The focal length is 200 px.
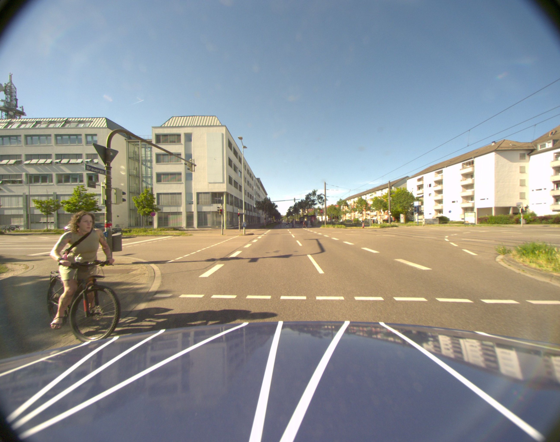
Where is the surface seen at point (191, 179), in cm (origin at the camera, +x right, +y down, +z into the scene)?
(-1646, -801, 3606)

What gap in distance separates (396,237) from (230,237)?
14572mm

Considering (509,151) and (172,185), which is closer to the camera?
(172,185)

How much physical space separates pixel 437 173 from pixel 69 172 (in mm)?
84493

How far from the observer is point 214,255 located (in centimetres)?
974

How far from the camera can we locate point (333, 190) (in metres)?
35.8

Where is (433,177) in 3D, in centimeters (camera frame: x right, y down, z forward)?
(4321, -1303, 5565)

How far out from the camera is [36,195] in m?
35.6

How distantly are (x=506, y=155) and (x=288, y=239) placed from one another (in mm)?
52893

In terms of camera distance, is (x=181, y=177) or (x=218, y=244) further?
(x=181, y=177)

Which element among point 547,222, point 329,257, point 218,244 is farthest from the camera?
point 547,222

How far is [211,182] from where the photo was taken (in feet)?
116

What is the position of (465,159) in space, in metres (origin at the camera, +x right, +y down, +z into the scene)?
(43.80, -15.21, 46.73)

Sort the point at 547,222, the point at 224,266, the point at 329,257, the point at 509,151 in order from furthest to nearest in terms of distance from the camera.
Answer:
the point at 509,151 > the point at 547,222 > the point at 329,257 > the point at 224,266

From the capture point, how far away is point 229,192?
123 feet

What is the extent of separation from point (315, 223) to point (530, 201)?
4300 cm

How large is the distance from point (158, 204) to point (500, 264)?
4188 cm

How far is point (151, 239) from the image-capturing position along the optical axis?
1919 cm

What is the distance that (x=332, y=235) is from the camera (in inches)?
750

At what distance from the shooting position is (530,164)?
39.6 meters

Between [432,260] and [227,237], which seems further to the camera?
[227,237]

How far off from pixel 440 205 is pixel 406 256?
203 feet

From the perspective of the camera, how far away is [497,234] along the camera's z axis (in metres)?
17.4
